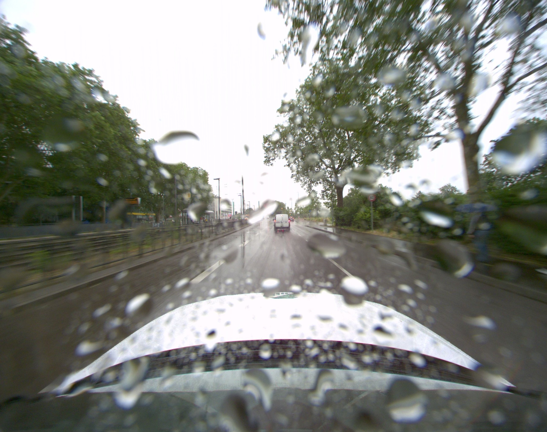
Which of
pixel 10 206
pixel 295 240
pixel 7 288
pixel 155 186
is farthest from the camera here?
pixel 155 186

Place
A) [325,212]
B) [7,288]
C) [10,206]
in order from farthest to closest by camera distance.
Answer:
[325,212]
[10,206]
[7,288]

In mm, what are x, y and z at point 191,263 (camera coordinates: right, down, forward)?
(-6918, 3879, 16517)

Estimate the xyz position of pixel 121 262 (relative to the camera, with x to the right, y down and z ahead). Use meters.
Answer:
(-4.88, 1.47, 6.39)

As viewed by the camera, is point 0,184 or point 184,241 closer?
point 184,241

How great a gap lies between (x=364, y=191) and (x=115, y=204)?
6351 cm

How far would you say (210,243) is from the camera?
37.7 ft

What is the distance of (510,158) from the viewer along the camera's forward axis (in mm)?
33800

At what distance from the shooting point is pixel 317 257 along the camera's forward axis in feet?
25.0

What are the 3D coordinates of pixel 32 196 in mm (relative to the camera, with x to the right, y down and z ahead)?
(-43785, -3223, 36576)

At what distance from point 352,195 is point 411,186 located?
13.2 feet

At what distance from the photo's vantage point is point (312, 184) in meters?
31.4

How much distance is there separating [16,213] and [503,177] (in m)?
72.7

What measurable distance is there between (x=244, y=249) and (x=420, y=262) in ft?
22.1

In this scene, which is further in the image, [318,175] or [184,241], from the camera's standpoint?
[318,175]

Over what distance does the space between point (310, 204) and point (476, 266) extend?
2078 inches

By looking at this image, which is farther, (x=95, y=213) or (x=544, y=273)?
(x=95, y=213)

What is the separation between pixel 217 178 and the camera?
1760 centimetres

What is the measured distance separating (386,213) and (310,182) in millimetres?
11658

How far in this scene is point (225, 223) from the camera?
19.2 meters

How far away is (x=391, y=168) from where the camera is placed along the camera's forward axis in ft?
48.6

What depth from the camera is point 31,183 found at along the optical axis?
34.5 m

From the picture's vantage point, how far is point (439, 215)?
950cm
